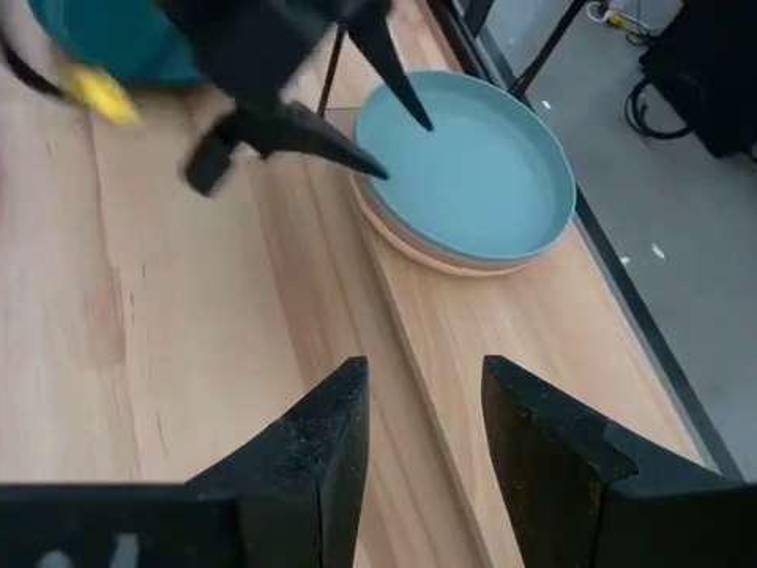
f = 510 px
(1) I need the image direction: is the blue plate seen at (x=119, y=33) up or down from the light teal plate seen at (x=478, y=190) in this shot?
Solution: up
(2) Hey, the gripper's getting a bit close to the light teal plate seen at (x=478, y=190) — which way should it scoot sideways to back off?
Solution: left
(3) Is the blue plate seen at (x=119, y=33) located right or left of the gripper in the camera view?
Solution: left
